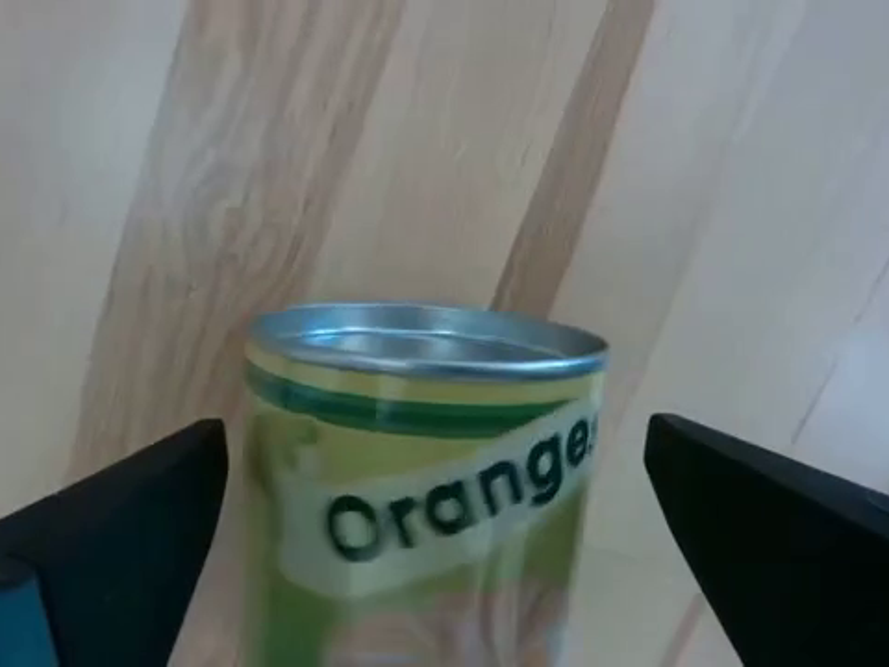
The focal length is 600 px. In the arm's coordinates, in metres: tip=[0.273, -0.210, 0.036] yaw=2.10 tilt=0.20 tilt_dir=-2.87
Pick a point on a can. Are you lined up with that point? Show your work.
Can: pixel (423, 425)
Where the gripper would land: (437, 444)
Gap right in the image ≈ -0.006 m
Gap up in the image ≈ 0.010 m
Image right, in the arm's axes = (cos(yaw), sin(yaw)) = (cos(2.10), sin(2.10)) = (-0.505, 0.863)
Image up, in the arm's axes = (-sin(yaw), cos(yaw)) = (-0.863, -0.505)
Move = gap right × image right + gap up × image up = -0.006 × (-0.505, 0.863) + 0.010 × (-0.863, -0.505) = (-0.006, -0.010) m
Target = tip + move = (0.273, -0.210) + (-0.006, -0.010) = (0.267, -0.220) m
Length of the move = √((-0.006)² + (-0.010)²) = 0.012 m
Lined up (within 0.02 m)? 0.012 < 0.02, so yes
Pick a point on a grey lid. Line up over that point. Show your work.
Grey lid: pixel (395, 336)
Where the gripper would land: (437, 444)
Gap right in the image ≈ -0.005 m
Gap up in the image ≈ 0.015 m
Image right, in the arm's axes = (cos(yaw), sin(yaw)) = (cos(2.10), sin(2.10)) = (-0.505, 0.863)
Image up, in the arm's axes = (-sin(yaw), cos(yaw)) = (-0.863, -0.505)
Move = gap right × image right + gap up × image up = -0.005 × (-0.505, 0.863) + 0.015 × (-0.863, -0.505) = (-0.010, -0.012) m
Target = tip + move = (0.273, -0.210) + (-0.010, -0.012) = (0.263, -0.222) m
Length of the move = √((-0.010)² + (-0.012)²) = 0.016 m
Lined up already (within 0.02 m)? 0.016 < 0.02, so yes
